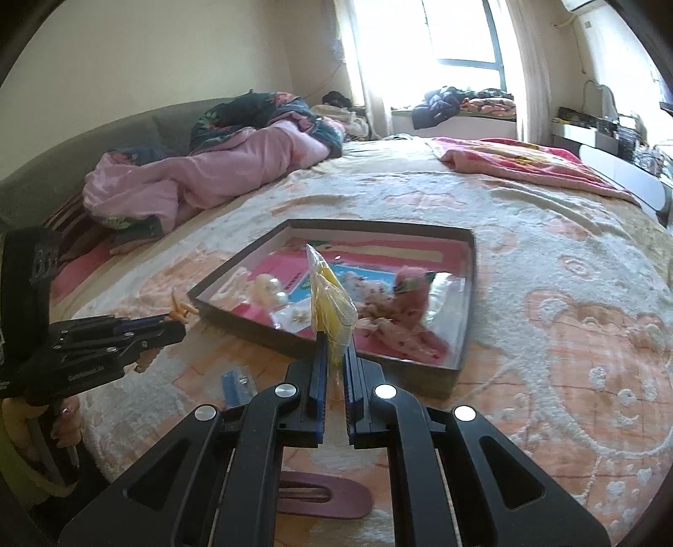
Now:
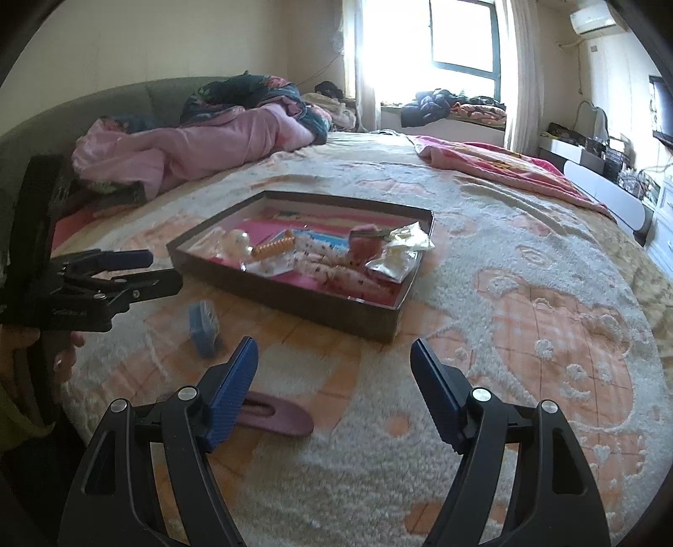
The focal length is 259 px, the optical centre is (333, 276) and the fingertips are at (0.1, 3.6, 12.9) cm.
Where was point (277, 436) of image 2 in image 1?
[333, 519]
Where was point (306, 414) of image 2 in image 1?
[364, 490]
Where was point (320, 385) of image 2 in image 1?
[376, 457]
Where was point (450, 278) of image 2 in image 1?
[500, 308]
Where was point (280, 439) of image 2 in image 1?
[338, 518]
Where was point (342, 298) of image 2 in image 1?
[398, 359]
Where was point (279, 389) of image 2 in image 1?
[334, 465]
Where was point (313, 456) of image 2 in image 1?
[374, 532]
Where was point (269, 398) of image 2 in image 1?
[324, 477]
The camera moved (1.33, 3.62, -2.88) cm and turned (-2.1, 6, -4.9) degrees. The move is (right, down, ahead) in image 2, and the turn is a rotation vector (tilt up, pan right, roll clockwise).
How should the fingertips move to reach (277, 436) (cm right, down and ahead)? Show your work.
In image 1: (333, 519)
Lens distortion: too large to triangulate
Depth: about 13.7 cm
Right of the camera: about -3.5 cm
Down from the camera: about 10.0 cm
Offset = (right, down, depth) - fingertips = (-3.5, 10.0, 13.7) - (0.1, 3.6, 12.9) = (-3.6, 6.4, 0.8) cm
Between the fingers? no
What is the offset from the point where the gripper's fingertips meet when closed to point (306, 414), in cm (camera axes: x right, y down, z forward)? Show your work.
In image 1: (364, 490)
Lens distortion: too large to triangulate
Depth: about 14.8 cm
Right of the camera: about -1.8 cm
Down from the camera: about 8.8 cm
Offset = (right, down, depth) - fingertips = (-1.8, 8.8, 14.8) - (0.1, 3.6, 12.9) = (-1.9, 5.2, 1.9) cm
Between the fingers? no
